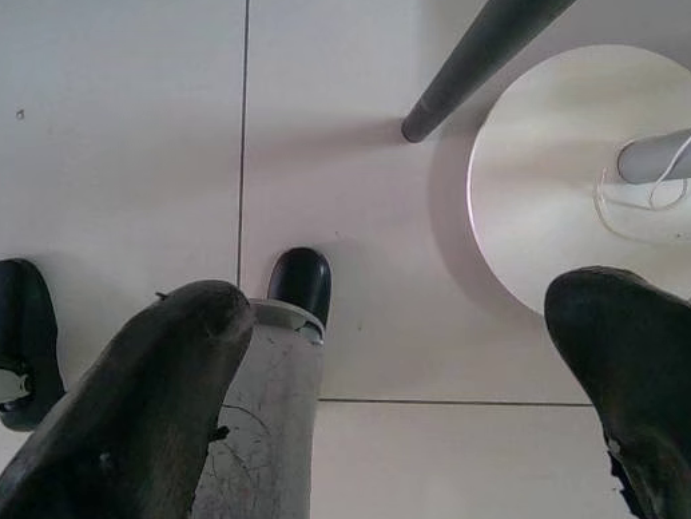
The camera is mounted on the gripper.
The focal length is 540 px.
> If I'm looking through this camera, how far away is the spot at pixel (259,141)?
Approx. 24.7 in
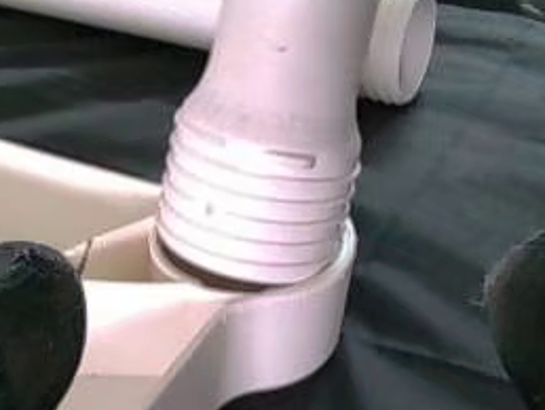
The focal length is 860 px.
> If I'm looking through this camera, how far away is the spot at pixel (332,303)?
Approx. 9.5 in
